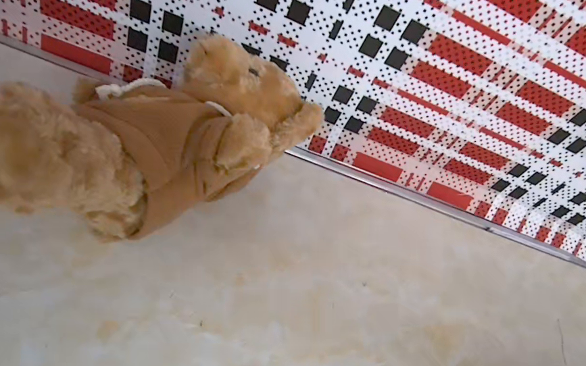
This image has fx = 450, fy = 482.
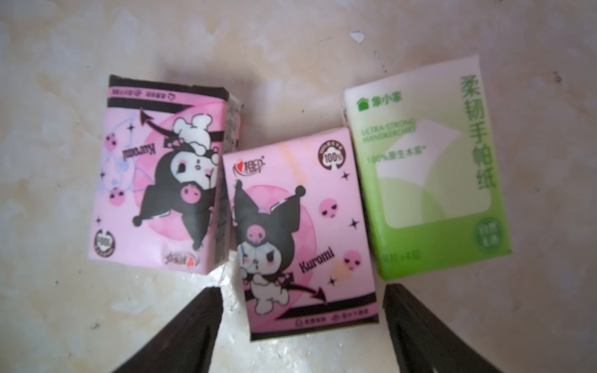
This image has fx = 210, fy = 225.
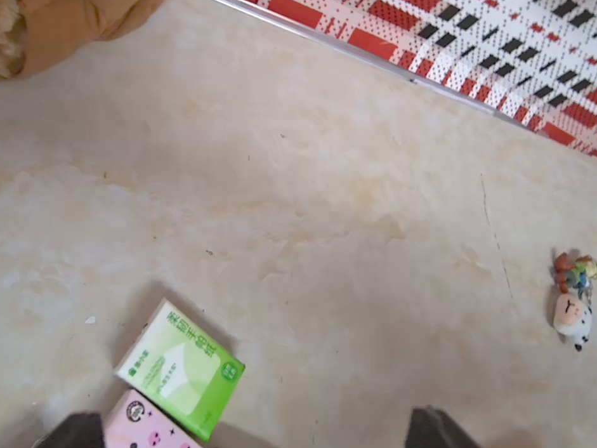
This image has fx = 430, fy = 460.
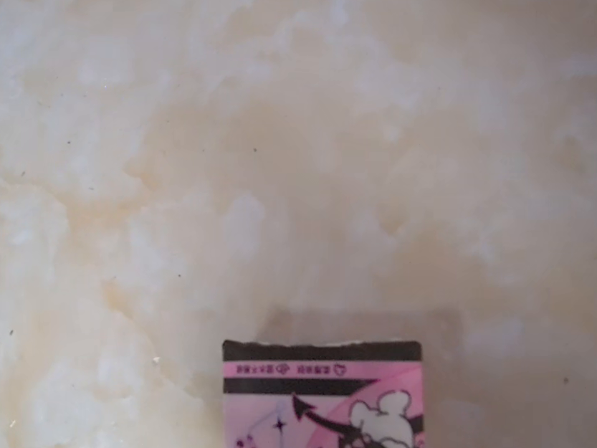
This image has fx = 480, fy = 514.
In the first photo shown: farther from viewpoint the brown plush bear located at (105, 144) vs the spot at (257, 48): The spot at (257, 48).
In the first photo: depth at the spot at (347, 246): 499 mm.
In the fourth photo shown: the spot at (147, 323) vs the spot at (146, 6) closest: The spot at (147, 323).
